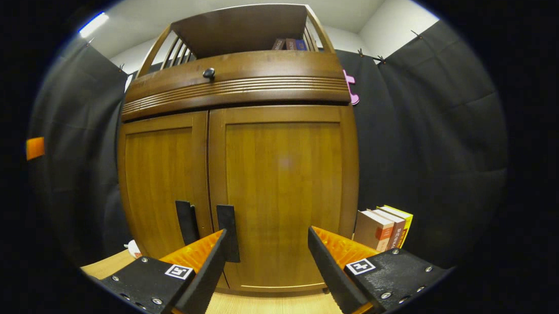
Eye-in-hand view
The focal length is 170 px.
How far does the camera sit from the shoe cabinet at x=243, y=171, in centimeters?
Approximately 30.3 cm.
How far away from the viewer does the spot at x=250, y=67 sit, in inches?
It's about 12.0 in away.
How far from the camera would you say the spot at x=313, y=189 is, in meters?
Looks like 0.307 m.
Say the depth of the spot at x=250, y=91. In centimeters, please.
It's roughly 29.7 cm from the lens.
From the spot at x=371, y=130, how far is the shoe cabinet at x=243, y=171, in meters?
Around 0.947 m, point to point.
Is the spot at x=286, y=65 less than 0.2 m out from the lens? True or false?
False
